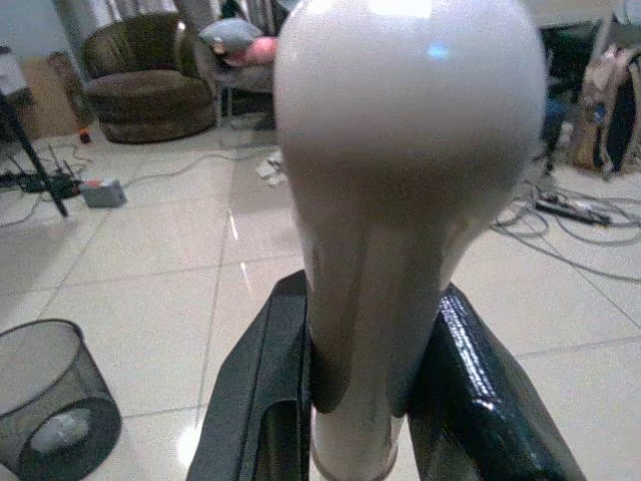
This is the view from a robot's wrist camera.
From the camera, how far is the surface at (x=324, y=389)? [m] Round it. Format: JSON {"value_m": 0.07}
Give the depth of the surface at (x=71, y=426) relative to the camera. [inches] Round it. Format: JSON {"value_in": 31}
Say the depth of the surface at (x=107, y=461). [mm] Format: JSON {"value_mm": 810}
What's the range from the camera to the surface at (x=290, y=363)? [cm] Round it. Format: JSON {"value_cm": 6}
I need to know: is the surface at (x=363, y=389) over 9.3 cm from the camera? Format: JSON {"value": false}
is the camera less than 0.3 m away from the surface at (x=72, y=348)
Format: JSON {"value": false}
